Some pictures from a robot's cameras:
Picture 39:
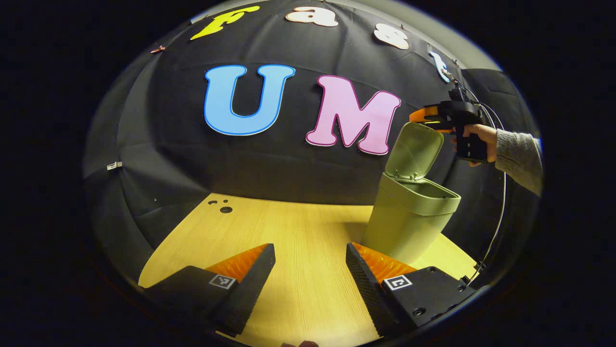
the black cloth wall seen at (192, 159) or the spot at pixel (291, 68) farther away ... The black cloth wall seen at (192, 159)
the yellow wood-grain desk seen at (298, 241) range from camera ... 46.7 cm
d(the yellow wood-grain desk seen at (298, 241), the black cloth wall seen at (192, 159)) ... 54.5 cm
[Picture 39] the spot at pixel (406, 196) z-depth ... 30.0 cm
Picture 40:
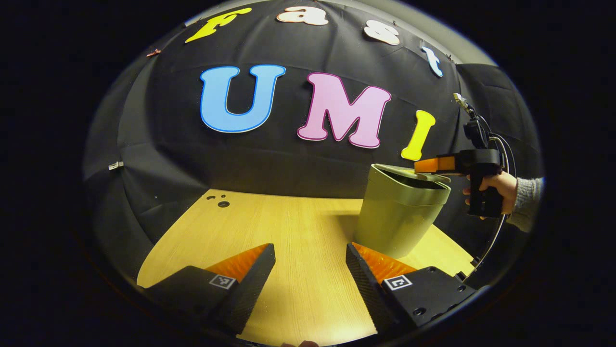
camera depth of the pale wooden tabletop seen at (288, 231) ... 49.5 cm
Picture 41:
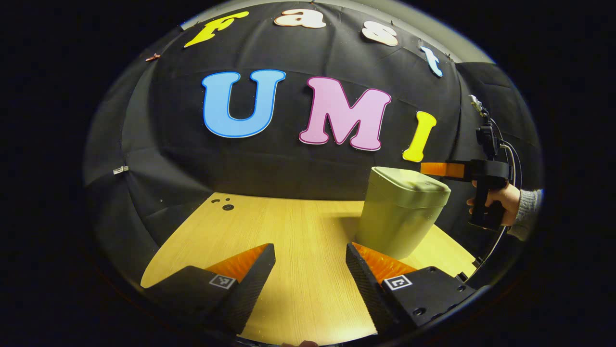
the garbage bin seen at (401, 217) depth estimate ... 31.5 cm
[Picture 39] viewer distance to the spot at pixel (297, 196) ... 66.0 cm
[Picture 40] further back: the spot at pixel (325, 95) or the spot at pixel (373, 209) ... The spot at pixel (325, 95)
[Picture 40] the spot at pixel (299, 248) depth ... 42.3 cm
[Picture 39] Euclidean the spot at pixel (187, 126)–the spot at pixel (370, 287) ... 68.2 cm
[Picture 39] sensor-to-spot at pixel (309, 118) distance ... 49.4 cm
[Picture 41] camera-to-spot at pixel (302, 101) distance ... 49.1 cm
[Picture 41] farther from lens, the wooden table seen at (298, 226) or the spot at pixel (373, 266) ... The wooden table seen at (298, 226)
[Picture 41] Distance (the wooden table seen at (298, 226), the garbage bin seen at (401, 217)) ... 36.5 cm
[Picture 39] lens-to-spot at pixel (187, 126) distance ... 41.8 cm
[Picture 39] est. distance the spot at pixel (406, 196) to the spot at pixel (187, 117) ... 75.2 cm
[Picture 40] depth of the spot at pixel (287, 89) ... 45.3 cm
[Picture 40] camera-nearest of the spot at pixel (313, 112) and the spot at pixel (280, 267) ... The spot at pixel (280, 267)
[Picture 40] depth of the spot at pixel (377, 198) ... 38.8 cm
